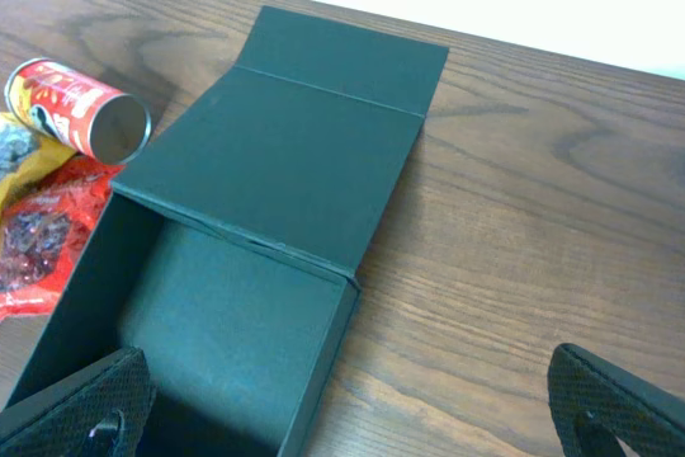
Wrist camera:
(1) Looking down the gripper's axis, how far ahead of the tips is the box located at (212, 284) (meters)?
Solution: 0.238 meters or so.
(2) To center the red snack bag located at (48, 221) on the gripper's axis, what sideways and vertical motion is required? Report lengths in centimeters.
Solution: It's 26.0 centimeters to the left and 7.4 centimeters down.
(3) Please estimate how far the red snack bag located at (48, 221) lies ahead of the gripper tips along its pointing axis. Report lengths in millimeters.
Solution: 255 millimeters forward.
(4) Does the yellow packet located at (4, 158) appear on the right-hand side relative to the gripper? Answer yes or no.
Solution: No
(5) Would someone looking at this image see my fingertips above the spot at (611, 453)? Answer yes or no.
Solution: Yes.
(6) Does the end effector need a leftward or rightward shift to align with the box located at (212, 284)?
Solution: Left, judging by the image.
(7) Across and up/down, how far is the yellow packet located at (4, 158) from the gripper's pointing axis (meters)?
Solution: To center the yellow packet located at (4, 158) on the tool axis, the gripper moves 0.320 meters to the left and 0.029 meters down.
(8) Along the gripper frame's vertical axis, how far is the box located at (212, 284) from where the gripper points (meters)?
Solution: The TCP, moving up or down in the end effector's frame to center on the box located at (212, 284), needs to go 0.128 meters down.
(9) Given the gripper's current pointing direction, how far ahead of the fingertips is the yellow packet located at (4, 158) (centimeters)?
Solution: About 30.0 centimeters, forward only.
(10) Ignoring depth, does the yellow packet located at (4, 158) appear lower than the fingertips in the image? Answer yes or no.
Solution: No.
